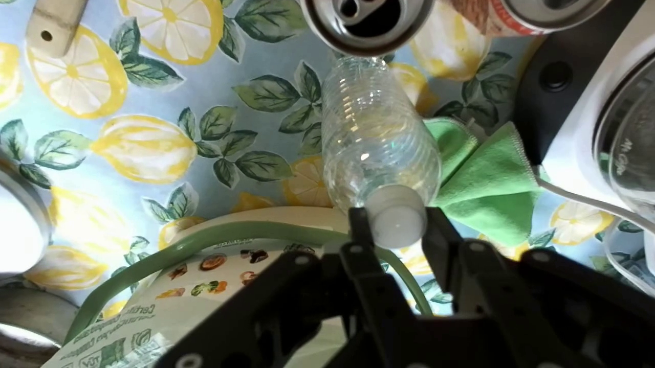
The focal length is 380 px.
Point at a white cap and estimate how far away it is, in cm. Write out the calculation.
Position in the image: (398, 224)
Edge pixels: (388, 185), (405, 247)
Size in the image = √((405 - 388)² + (247 - 185)²) = 64 px
True size ≈ 2.8 cm
Distance = focal length × true size / size in the image = 380 × 2.8 / 64 = 16.6 cm
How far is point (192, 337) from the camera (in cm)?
8.7
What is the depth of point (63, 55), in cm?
29.7
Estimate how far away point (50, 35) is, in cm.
28.9
